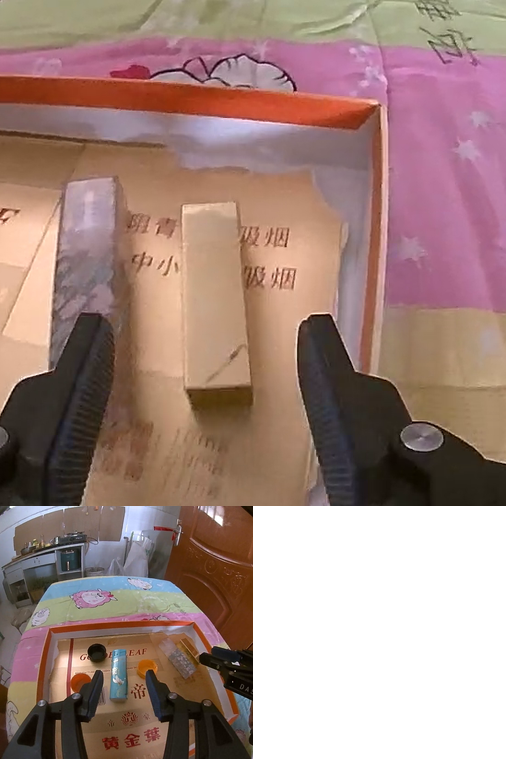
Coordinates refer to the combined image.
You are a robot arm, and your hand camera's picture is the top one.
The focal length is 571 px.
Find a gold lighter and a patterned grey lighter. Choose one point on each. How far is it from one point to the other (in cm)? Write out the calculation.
Gold lighter: at (216, 316), depth ≈ 15.3 cm
Patterned grey lighter: at (88, 261), depth ≈ 16.4 cm
Gap across the image ≈ 4.0 cm
Depth gap = 16.4 - 15.3 = 1.1 cm
Straight-line distance = √(gap across the image² + depth gap²) = √(4.0² + 1.1²) = 4.1 cm
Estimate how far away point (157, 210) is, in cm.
19.7
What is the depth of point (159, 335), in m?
0.168
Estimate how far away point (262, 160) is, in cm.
20.2
